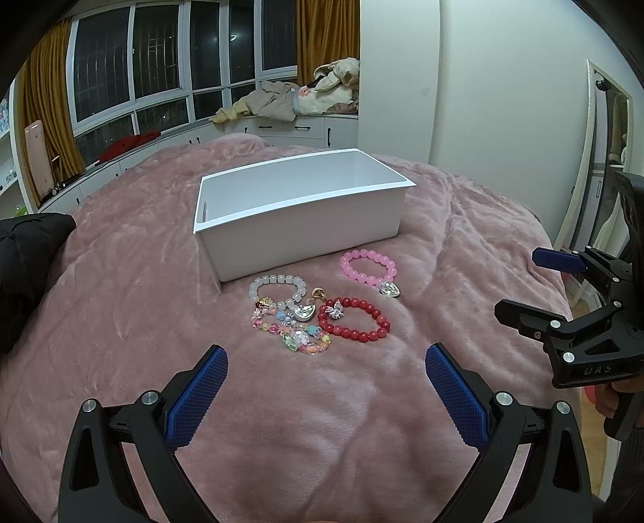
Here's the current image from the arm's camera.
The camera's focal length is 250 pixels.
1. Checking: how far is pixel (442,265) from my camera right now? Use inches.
12.3 inches
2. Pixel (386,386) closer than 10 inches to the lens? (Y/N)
Y
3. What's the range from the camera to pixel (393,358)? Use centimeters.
21.9 centimeters
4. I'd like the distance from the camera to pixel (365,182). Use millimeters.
429 millimeters
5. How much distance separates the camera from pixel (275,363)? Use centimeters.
21.6 centimeters
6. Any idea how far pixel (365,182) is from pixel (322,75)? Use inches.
58.4 inches
